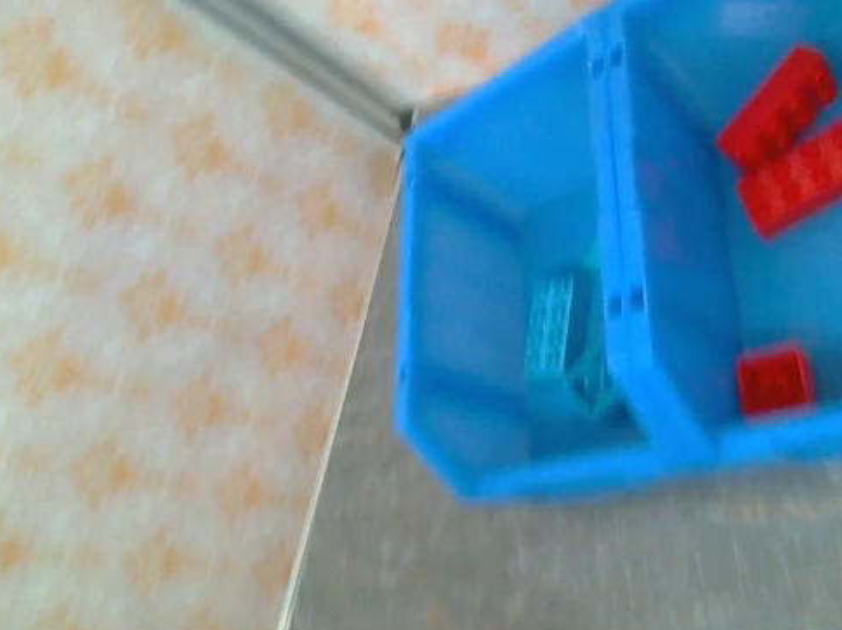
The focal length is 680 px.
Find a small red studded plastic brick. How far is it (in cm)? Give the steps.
Position in the image: (773, 377)
Edges: (739, 387), (811, 372)
Apparent size = √((811 − 739)² + (387 − 372)²) = 74 px
Physical size ≈ 3.5 cm
Distance = focal length × physical size / apparent size = 680 × 3.5 / 74 = 32.2 cm
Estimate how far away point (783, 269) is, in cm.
37.2
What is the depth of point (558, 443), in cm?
44.7
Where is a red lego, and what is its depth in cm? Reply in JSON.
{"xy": [801, 87], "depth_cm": 35.8}
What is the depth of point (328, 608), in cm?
56.9
